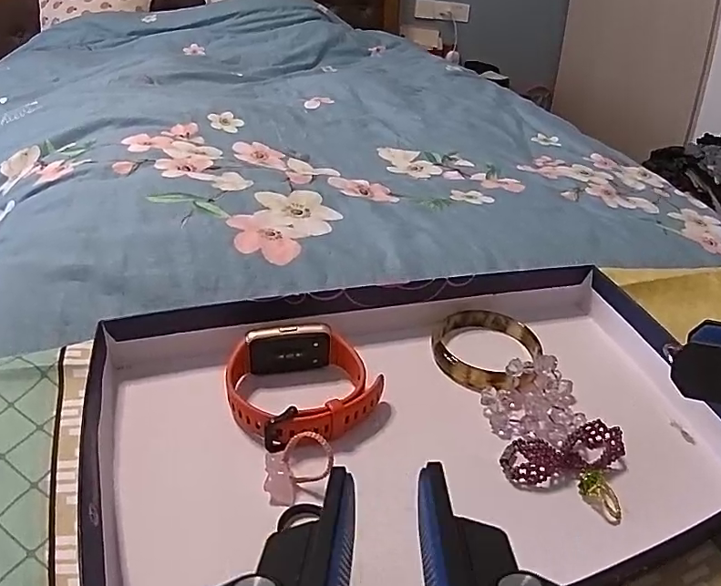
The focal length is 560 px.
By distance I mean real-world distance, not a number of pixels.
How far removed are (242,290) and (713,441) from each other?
0.38 meters

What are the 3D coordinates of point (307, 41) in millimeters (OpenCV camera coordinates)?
(-167, -779, 1609)

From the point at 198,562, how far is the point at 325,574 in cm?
13.0

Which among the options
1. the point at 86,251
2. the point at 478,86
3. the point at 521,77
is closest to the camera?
the point at 86,251

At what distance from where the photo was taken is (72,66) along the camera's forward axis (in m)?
1.32

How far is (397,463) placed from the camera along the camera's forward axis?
9.30 inches

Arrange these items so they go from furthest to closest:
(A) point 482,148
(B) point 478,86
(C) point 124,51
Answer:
1. (C) point 124,51
2. (B) point 478,86
3. (A) point 482,148

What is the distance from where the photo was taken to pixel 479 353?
0.31 metres

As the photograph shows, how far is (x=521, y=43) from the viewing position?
239.0 centimetres

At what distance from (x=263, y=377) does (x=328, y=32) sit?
166.6 centimetres

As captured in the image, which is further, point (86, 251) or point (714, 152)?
point (714, 152)

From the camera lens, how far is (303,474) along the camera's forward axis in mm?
227

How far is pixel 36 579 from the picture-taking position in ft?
0.56

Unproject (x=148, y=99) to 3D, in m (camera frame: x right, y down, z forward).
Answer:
(-0.369, -0.341, 0.890)

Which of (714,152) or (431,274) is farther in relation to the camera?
(714,152)

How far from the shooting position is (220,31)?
162.5cm

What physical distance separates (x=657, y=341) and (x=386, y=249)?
0.979 ft

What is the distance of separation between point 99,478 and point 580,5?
2723 mm

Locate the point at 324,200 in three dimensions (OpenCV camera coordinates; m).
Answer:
(-0.040, -0.103, 0.623)

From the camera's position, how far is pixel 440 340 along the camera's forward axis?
11.78 inches

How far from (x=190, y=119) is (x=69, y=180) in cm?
28.3

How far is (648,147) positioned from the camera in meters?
2.00

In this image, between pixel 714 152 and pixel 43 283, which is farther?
pixel 714 152
